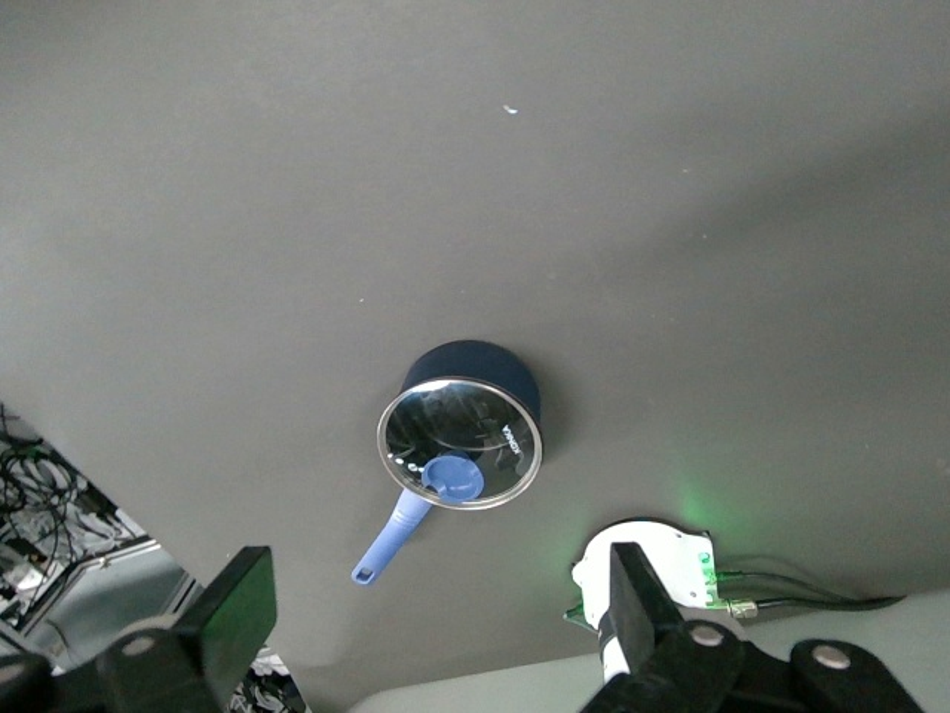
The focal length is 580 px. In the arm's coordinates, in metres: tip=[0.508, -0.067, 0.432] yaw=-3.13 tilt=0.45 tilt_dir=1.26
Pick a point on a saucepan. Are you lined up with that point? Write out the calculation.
Saucepan: pixel (460, 430)
Where the gripper would land: (534, 204)
Gap right in the picture ≈ -0.063 m
Gap up in the picture ≈ -0.205 m
Picture right, in the arm's axes = (cos(yaw), sin(yaw)) = (cos(-3.13), sin(-3.13)) = (-1.000, -0.012)
Picture up, in the arm's axes = (-sin(yaw), cos(yaw)) = (0.012, -1.000)
Move = gap right × picture right + gap up × picture up = -0.063 × (-1.000, -0.012) + (-0.205) × (0.012, -1.000) = (0.061, 0.206) m
Goal = tip + move = (0.508, -0.067) + (0.061, 0.206) = (0.569, 0.139) m
Distance to move = √(0.061² + 0.206²) = 0.215 m
Lined up (within 0.02 m)? 0.215 ≥ 0.02, so no
